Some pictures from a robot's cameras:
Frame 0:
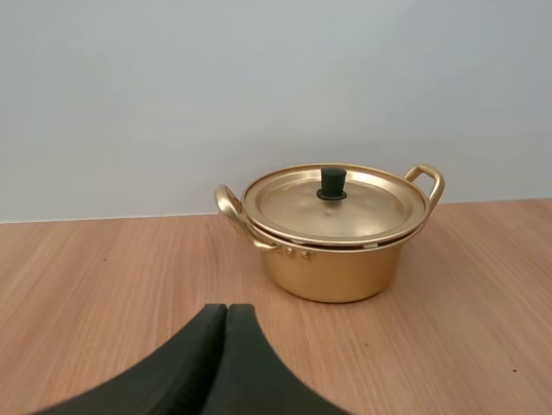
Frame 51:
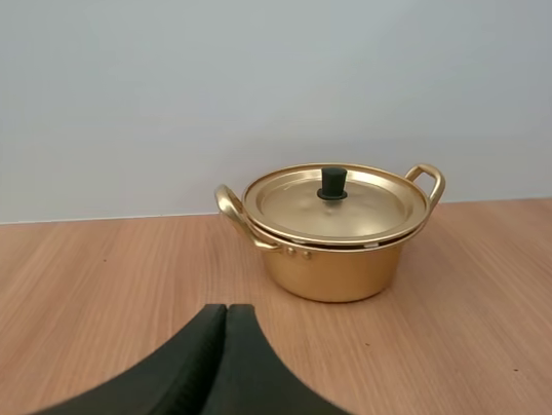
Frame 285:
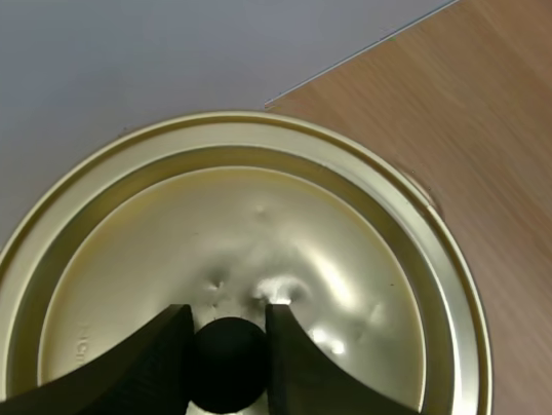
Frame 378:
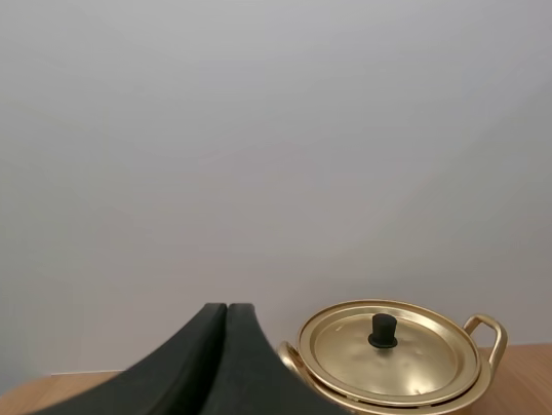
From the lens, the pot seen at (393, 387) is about 321 millimeters away.
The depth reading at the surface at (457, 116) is 454 millimeters.
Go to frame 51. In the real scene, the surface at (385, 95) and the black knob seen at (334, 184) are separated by 164 millimeters, point to point.
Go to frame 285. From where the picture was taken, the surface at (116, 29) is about 285 millimeters away.
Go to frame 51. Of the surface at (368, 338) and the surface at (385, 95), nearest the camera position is the surface at (368, 338).
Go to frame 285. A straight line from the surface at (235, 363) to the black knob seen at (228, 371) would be 3 millimeters long.
